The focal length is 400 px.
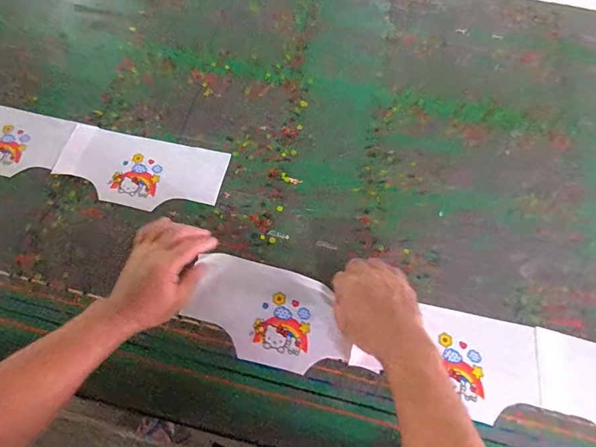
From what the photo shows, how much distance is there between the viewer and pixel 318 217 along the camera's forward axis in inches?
25.53

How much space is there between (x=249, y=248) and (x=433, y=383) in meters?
0.305

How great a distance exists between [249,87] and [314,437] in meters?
0.581

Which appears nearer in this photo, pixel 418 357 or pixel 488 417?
pixel 418 357

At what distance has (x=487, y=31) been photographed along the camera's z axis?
867 millimetres

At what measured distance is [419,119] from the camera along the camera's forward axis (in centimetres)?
74.5

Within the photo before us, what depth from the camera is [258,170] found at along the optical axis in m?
0.667

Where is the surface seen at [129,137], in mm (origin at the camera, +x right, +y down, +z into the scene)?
(-297, -151, 658)

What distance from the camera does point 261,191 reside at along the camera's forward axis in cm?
65.4

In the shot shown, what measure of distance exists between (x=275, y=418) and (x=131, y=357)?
0.209 metres

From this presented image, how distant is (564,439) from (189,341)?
1.627 ft

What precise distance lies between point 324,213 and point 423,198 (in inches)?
6.65

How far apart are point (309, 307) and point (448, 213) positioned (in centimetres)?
28.3

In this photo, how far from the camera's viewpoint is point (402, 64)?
788mm

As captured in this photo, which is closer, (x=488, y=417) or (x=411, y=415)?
(x=411, y=415)

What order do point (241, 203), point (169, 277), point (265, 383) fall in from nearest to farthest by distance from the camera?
1. point (169, 277)
2. point (265, 383)
3. point (241, 203)

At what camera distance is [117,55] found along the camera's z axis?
0.758 metres

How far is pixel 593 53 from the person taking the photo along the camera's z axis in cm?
86.1

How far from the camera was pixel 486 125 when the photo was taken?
754 mm

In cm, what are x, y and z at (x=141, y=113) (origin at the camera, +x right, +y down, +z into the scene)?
(-28.3, -19.8, 67.3)

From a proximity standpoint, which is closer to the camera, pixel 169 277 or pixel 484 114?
pixel 169 277

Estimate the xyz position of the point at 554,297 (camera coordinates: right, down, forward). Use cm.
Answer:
(37.3, 10.6, 63.9)

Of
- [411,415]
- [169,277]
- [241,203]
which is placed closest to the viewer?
[411,415]
